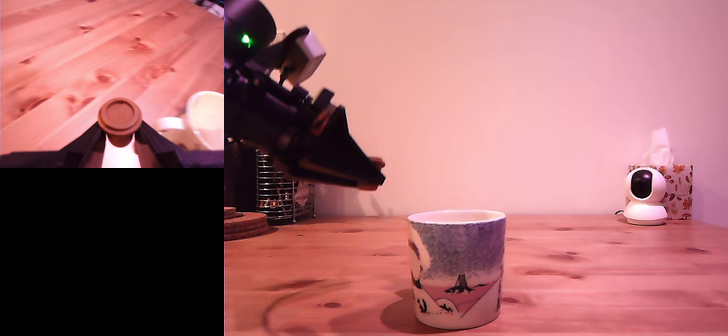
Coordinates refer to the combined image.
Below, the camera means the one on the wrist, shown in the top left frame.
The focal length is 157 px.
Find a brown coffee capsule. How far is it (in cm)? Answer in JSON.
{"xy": [119, 117], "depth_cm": 10.1}
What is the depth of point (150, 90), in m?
0.289
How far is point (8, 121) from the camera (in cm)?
21.4
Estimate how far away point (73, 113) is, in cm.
23.7
